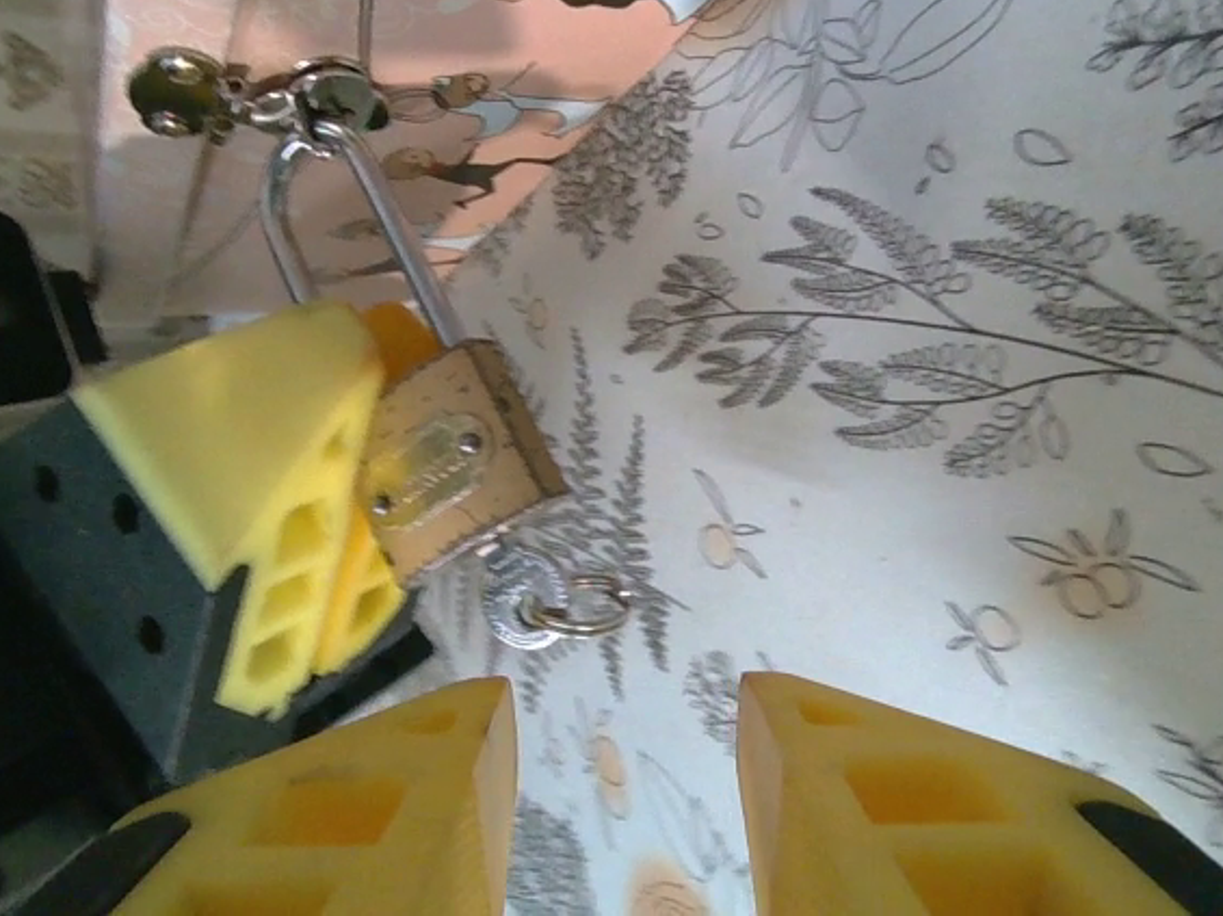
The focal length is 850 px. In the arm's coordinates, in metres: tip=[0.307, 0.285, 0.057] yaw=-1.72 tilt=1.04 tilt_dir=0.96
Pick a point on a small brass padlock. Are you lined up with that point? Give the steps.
Small brass padlock: pixel (449, 458)
Going straight down, the gripper lands at: (892, 637)
Gap right in the image ≈ -0.033 m
Gap up in the image ≈ 0.026 m
Image right, in the arm's axes = (cos(yaw), sin(yaw)) = (cos(-1.72), sin(-1.72)) = (-0.149, -0.989)
Image up, in the arm's axes = (-sin(yaw), cos(yaw)) = (0.989, -0.149)
Move = gap right × image right + gap up × image up = -0.033 × (-0.149, -0.989) + 0.026 × (0.989, -0.149) = (0.031, 0.029) m
New position = tip + move = (0.307, 0.285) + (0.031, 0.029) = (0.338, 0.314) m
Length of the move = √(0.031² + 0.029²) = 0.042 m
Lined up (within 0.02 m)? 0.042 ≥ 0.02, so no
